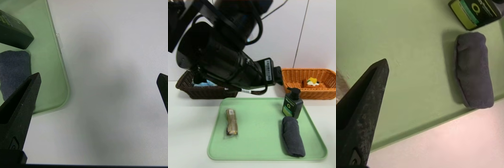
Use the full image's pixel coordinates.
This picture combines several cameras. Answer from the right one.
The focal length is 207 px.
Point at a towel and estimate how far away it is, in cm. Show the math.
Location: (473, 69)
Edge pixels: (467, 32), (477, 109)
Span in the image = sqrt((477 - 467)^2 + (109 - 32)^2) = 78 px
Physical span ≈ 12.3 cm
Depth = focal length * physical span / span in the image = 207 * 12.3 / 78 = 32.6 cm
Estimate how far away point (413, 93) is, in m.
0.330
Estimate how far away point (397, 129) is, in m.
0.318
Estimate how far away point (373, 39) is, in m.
0.310
